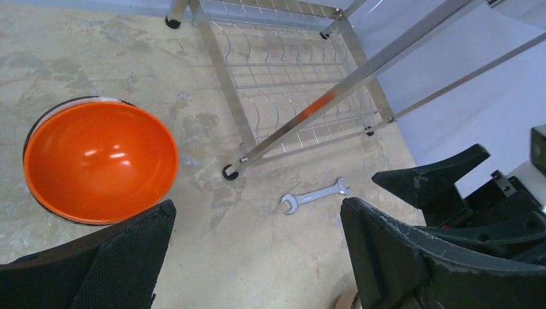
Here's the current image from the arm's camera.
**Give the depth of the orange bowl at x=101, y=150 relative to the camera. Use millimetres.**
254mm.

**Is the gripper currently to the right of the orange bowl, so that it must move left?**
yes

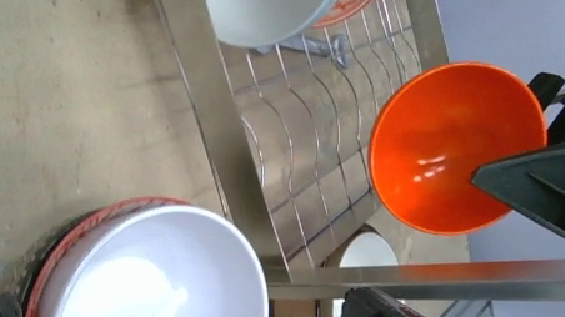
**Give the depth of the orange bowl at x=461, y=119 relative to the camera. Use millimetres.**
350mm.

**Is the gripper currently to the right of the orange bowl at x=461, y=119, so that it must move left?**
no

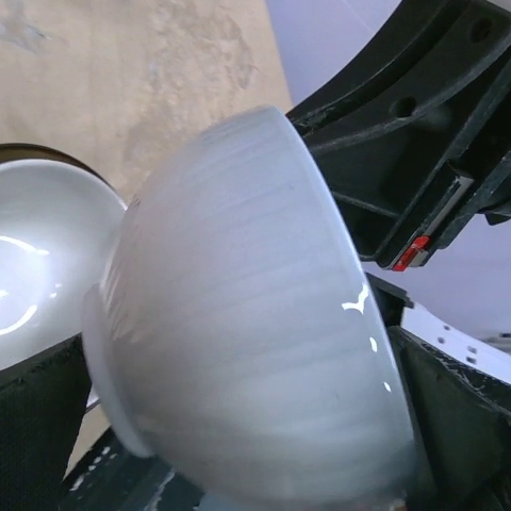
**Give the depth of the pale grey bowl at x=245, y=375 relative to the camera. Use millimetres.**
93mm.

